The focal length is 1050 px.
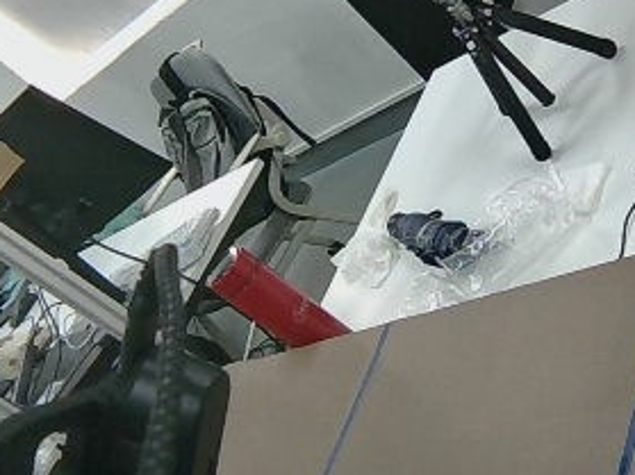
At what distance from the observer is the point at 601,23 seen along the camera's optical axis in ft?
4.81

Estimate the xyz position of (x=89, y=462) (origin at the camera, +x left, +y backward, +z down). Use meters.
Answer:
(0.055, -0.276, 0.055)

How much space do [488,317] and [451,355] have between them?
0.05m

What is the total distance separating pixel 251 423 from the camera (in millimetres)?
1311

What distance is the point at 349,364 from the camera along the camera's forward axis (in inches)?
47.67

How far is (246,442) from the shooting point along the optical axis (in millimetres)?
1292

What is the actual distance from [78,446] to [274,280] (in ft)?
3.63

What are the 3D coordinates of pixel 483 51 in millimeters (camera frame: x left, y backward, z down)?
(-218, -1366, -246)

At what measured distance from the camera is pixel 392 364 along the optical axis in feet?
3.72

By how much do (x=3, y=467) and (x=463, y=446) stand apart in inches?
29.03

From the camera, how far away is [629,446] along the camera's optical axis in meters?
0.78

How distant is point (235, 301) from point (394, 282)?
0.23 meters

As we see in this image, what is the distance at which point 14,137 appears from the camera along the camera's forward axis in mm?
2223

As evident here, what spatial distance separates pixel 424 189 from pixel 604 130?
0.37m

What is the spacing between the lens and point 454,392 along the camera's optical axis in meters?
1.01

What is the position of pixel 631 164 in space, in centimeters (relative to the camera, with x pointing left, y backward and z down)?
(-36.4, -119.0, -8.3)

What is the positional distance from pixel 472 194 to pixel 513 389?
556 mm

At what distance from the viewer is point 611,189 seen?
1.19 m
